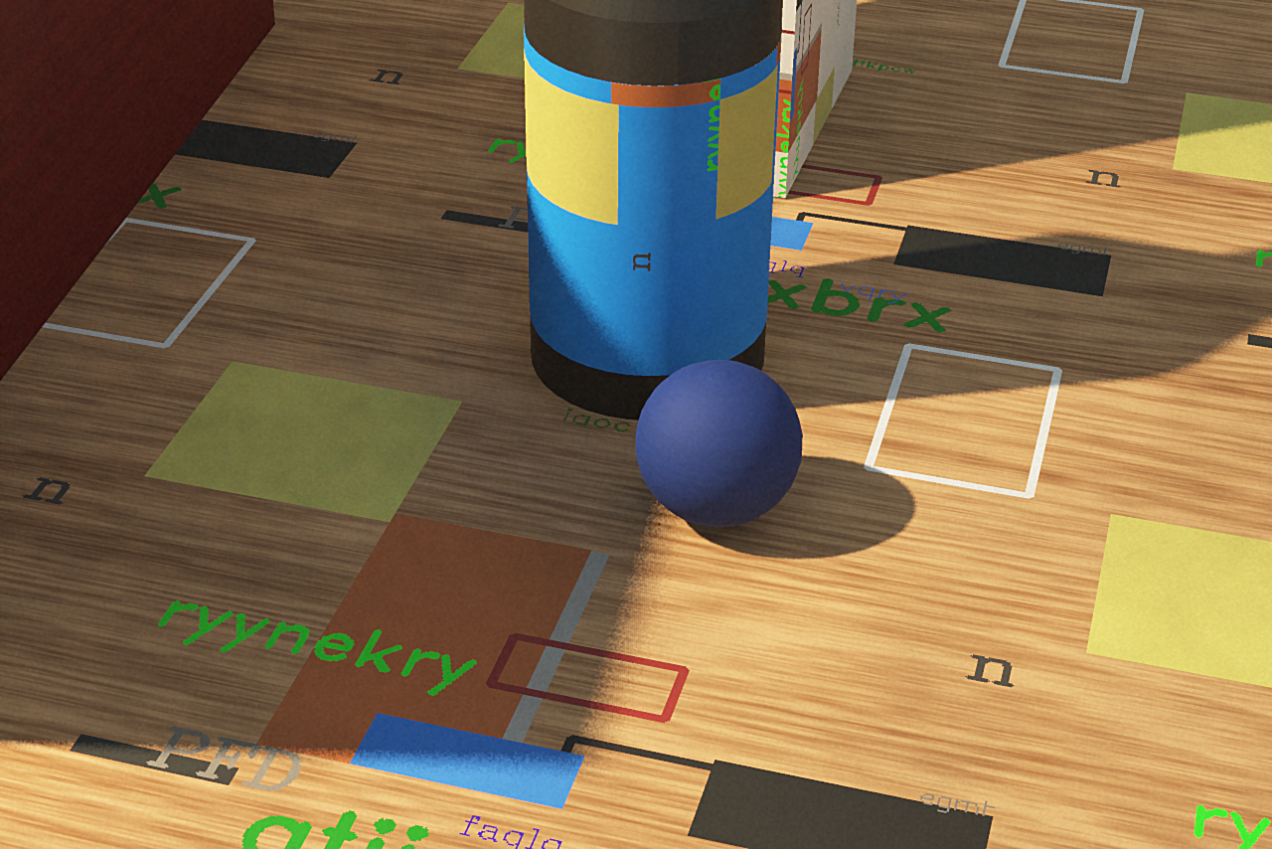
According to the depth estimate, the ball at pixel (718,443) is 55.1 cm from the camera.
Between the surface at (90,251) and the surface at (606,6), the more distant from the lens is the surface at (90,251).
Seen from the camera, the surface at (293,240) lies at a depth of 69.3 cm.
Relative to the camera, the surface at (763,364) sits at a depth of 64.0 cm.
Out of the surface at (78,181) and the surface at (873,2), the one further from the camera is the surface at (873,2).
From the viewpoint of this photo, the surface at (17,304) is 63.4 cm away.
